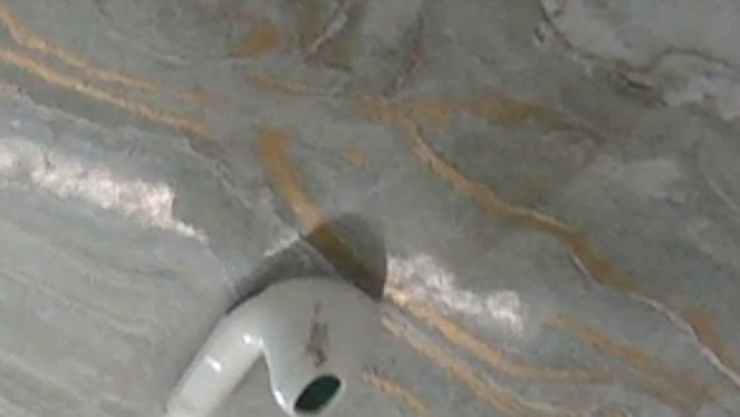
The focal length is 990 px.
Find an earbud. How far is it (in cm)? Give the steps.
Location: (309, 324)
Edges: (194, 360), (372, 340)
Size in pixels = sqrt((372 - 194)**2 + (360 - 340)**2) = 179 px
True size ~ 2.3 cm
Distance = focal length * true size / size in pixels = 990 * 2.3 / 179 = 12.7 cm
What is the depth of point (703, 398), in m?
0.12
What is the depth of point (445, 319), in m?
0.12
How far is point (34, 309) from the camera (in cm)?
12.7
